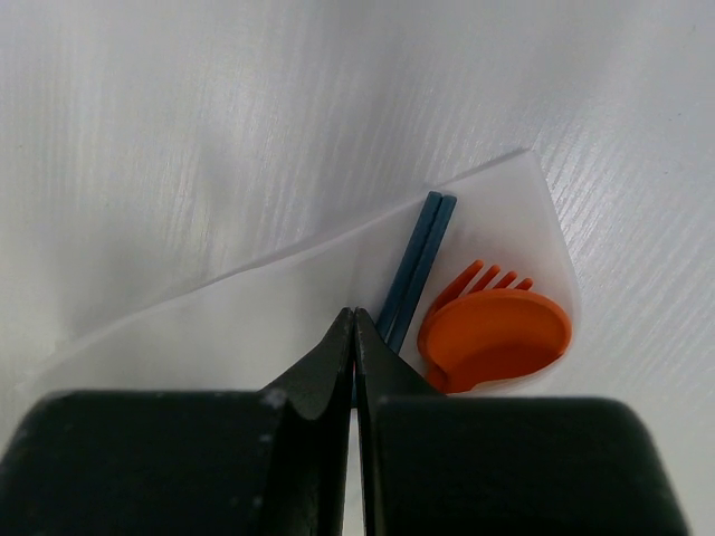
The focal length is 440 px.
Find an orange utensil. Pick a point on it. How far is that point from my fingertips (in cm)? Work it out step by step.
Where the fingertips would meet: at (350, 320), depth ≈ 14.9 cm
Orange utensil: at (499, 332), depth ≈ 12.8 cm
Forward = object depth - fingertip depth = 12.8 - 14.9 = -2.1 cm
Right of the fingertips ≈ 4.4 cm
Down from the fingertips ≈ 0.1 cm
Total distance = sqrt(forward^2 + right^2 + down^2) = sqrt((-2.1)^2 + 4.4^2 + 0.1^2) = 4.9 cm
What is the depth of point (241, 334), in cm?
16.1
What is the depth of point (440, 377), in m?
0.143
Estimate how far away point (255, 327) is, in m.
0.159
